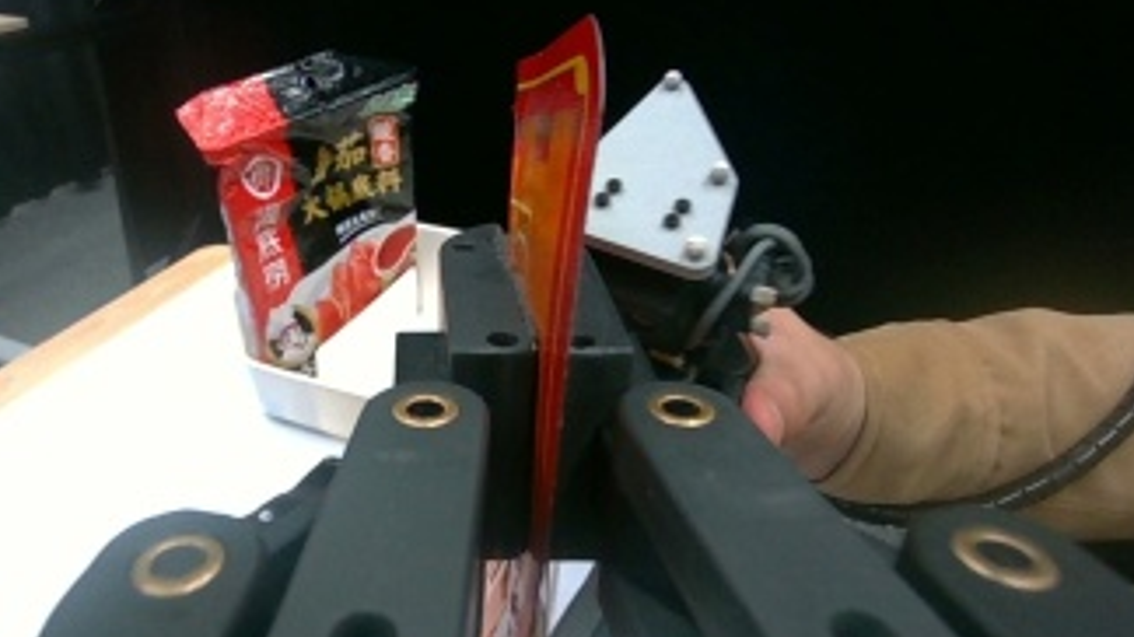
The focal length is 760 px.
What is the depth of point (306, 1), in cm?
120.5
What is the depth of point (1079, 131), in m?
0.729
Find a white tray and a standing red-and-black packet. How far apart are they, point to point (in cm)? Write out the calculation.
White tray: at (320, 400), depth ≈ 46.0 cm
Standing red-and-black packet: at (302, 197), depth ≈ 45.5 cm
Difference across the image ≈ 12.2 cm
Depth difference = 46.0 − 45.5 = 0.5 cm
Total distance = √(difference across the image² + depth difference²) = √(12.2² + 0.5²) = 12.2 cm
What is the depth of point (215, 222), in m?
1.602
